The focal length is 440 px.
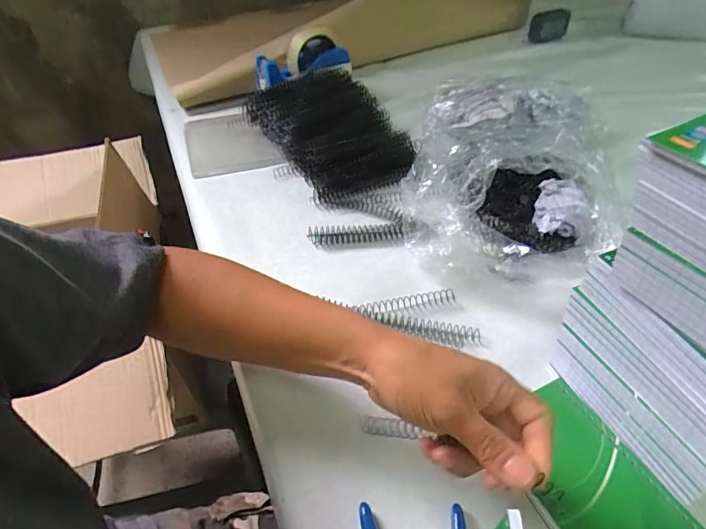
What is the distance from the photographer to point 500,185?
1.805ft

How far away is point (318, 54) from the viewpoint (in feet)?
2.37

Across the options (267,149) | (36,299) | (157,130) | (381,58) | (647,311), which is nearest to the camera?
(36,299)

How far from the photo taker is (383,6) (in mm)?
801

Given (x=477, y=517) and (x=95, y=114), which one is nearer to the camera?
(x=477, y=517)

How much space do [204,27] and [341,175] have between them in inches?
29.01

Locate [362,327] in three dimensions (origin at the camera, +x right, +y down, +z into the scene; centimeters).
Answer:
(0.6, 4.2, 29.7)

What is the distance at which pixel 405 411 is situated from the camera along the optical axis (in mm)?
266

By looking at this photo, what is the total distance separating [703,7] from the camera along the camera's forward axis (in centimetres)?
88.5

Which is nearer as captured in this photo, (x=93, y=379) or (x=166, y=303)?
(x=166, y=303)

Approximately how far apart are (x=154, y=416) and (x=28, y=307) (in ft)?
1.18

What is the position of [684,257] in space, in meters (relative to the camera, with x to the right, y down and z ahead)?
(0.197, -0.004, 0.264)

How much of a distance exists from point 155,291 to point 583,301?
0.32 metres

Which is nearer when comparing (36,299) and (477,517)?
(36,299)

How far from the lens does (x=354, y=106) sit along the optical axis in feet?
2.10

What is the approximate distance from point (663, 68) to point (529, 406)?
92.7 centimetres

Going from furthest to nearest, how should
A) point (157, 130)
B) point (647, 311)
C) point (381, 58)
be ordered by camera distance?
point (157, 130), point (381, 58), point (647, 311)

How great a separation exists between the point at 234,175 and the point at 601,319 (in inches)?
18.90

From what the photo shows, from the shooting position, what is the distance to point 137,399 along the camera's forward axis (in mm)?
538

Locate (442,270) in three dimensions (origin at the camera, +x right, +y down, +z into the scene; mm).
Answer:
(92, 6, 458)

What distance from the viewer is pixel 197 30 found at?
1062 millimetres

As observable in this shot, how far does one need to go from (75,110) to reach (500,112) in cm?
104.5

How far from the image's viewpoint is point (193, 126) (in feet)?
2.37
